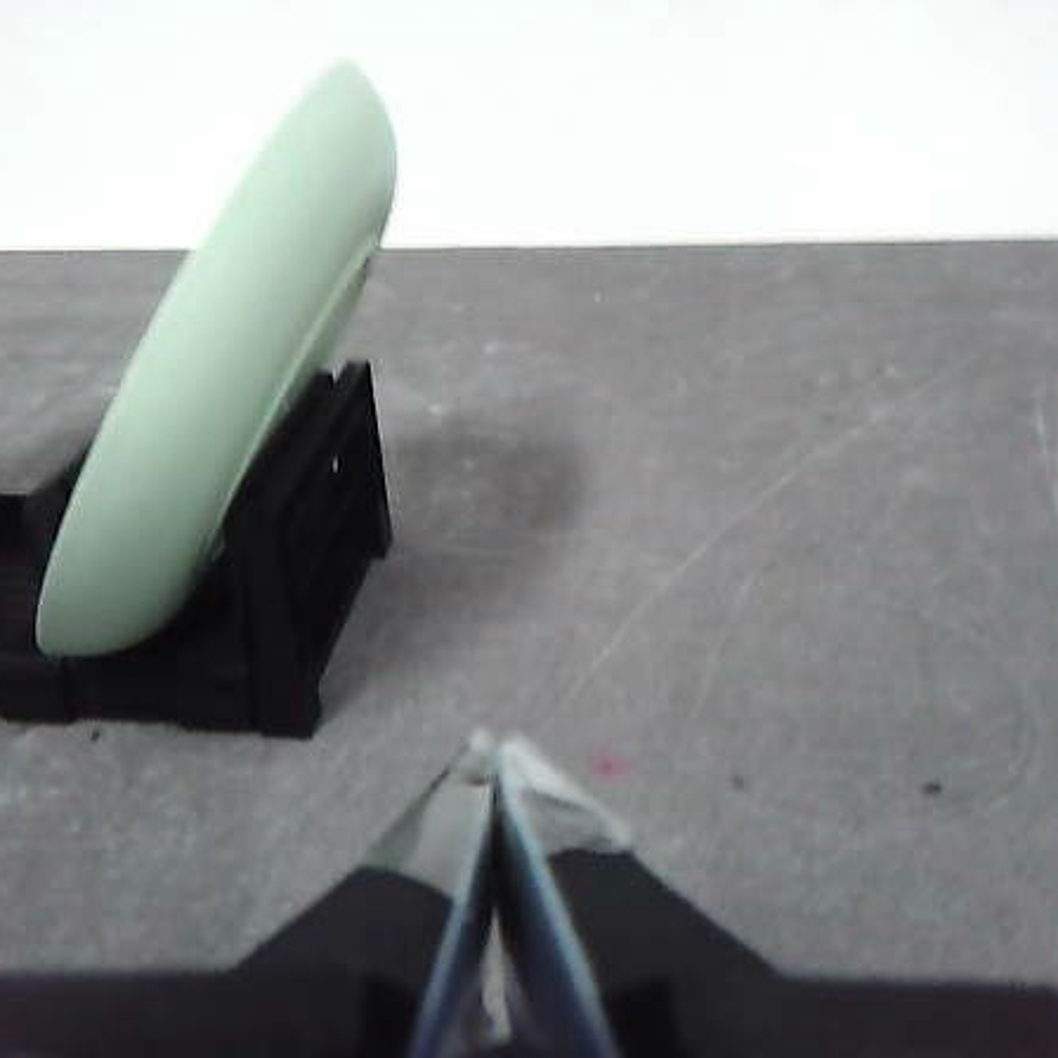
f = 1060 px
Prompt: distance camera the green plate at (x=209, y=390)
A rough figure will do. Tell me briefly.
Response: 24 centimetres or so.

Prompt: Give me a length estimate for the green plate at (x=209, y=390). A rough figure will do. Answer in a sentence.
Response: It measures roughly 18 centimetres.

